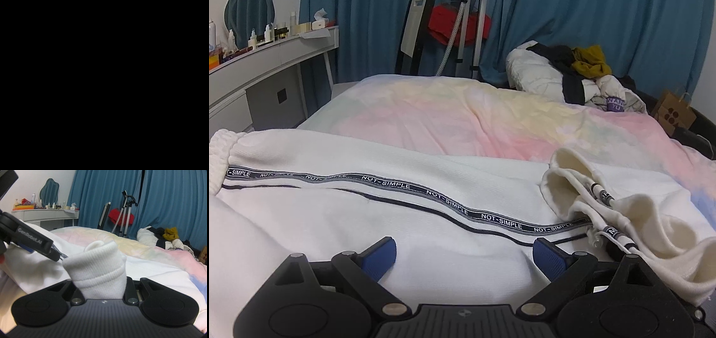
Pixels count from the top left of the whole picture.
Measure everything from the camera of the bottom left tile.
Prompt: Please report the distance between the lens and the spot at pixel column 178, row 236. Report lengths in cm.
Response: About 96.9 cm from the camera.

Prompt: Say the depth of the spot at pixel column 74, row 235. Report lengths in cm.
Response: 49.2 cm from the camera.

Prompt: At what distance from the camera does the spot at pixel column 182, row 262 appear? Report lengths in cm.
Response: Maybe 37.9 cm.

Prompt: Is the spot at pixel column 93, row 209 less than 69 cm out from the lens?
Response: No.

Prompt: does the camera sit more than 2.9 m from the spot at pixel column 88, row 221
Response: No.

